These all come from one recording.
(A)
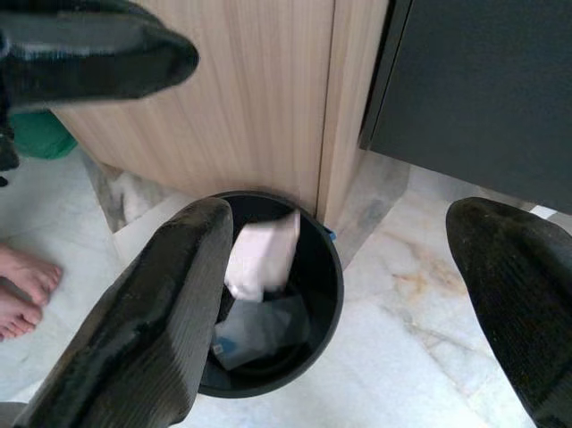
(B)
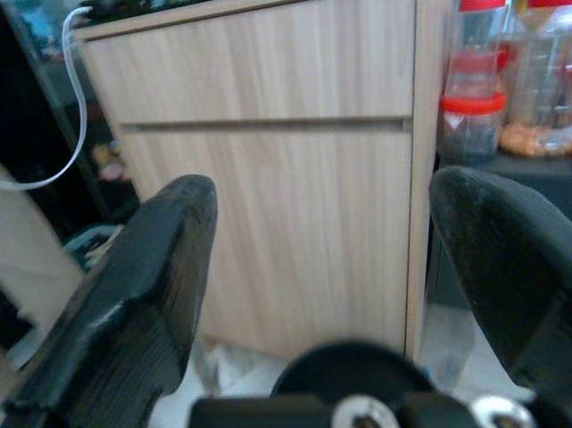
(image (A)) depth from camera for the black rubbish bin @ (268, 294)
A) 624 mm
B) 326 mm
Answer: A
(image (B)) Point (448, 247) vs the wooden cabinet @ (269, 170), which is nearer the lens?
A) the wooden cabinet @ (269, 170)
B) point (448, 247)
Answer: B
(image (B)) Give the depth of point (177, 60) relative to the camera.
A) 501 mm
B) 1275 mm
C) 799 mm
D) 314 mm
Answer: A
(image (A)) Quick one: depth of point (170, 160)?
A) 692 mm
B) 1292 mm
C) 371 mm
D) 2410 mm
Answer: A
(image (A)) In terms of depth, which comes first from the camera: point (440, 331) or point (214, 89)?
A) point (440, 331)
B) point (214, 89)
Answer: B
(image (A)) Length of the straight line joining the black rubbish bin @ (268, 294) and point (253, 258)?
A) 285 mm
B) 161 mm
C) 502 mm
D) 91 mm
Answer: D
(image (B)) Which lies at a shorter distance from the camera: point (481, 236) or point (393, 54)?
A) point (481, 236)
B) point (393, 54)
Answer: A
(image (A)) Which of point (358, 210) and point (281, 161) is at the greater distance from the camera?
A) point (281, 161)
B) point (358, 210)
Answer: B
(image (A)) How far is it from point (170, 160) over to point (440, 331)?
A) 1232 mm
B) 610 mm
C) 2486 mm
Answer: B
